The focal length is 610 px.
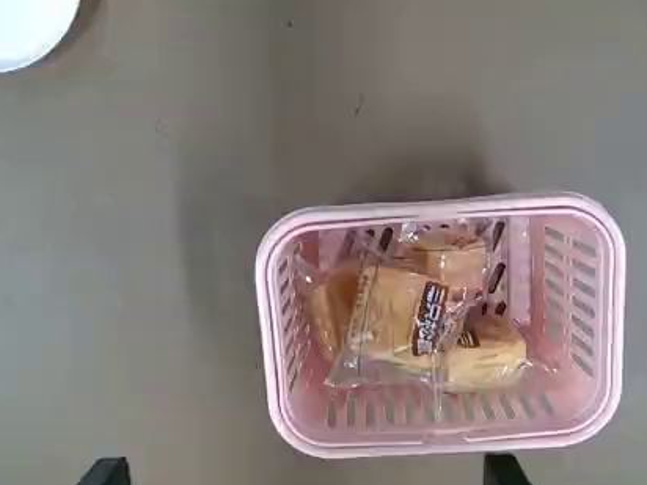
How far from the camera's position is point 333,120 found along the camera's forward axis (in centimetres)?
58.1

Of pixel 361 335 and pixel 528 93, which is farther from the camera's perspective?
pixel 528 93

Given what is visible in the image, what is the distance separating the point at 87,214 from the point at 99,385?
18.4 cm

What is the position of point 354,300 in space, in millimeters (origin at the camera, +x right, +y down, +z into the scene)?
(27, 51, 528)

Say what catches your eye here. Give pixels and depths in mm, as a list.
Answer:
- pink basket (289,385): 489 mm

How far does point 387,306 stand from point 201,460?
31.4 centimetres

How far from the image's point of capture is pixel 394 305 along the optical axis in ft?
1.583

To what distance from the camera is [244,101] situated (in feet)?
1.916

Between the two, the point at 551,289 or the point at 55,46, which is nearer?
the point at 551,289

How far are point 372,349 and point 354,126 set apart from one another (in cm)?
21.6

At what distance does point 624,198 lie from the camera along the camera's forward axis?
0.575m

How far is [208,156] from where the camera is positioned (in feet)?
1.957

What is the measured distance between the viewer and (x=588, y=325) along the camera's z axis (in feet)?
1.560

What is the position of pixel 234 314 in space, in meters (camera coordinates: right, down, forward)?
(-0.090, 0.074, 0.626)

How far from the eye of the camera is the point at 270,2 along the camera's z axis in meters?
0.564

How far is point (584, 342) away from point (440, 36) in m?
0.301

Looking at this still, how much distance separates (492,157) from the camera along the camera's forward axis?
1.894 ft

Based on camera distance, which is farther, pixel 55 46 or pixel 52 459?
pixel 52 459
